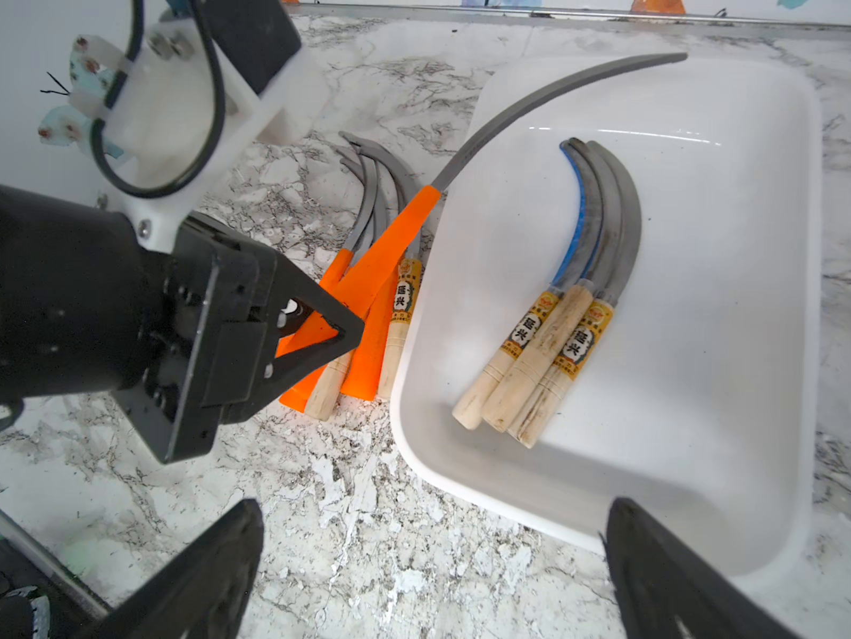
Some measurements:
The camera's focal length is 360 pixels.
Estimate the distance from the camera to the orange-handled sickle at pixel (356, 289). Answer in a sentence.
The distance between the camera and the orange-handled sickle at pixel (356, 289) comes out to 19.5 cm.
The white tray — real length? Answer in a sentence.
Physically, the white tray is about 35.6 cm in length.
